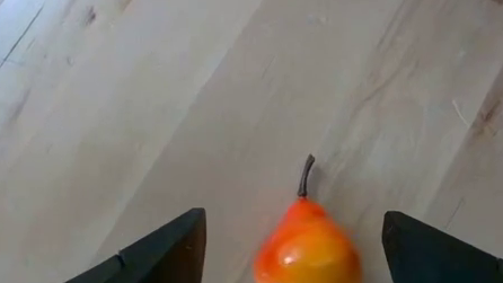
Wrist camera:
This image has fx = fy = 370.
| the smooth orange-yellow toy pear lateral offset | right by 0.003m |
| gripper-frame up/down to the smooth orange-yellow toy pear | down by 0.003m |
